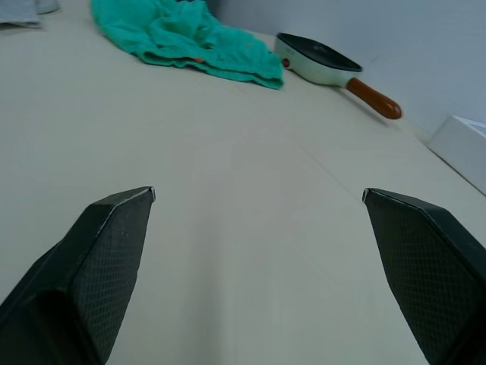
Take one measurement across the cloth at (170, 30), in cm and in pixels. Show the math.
Actual size ~ 27.8 cm
Opposite edges: (93, 15), (270, 50)
Apparent size = sqrt((270 - 93)**2 + (50 - 15)**2) = 180 px
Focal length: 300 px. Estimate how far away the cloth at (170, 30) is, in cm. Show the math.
Distance = focal length * actual size / apparent size = 300 * 27.8 / 180 = 46.3 cm
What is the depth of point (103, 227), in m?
0.065
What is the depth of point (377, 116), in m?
0.592
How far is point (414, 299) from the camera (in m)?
0.072
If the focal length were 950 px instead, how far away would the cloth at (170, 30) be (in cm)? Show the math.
Distance = focal length * actual size / apparent size = 950 * 27.8 / 180 = 146.7 cm
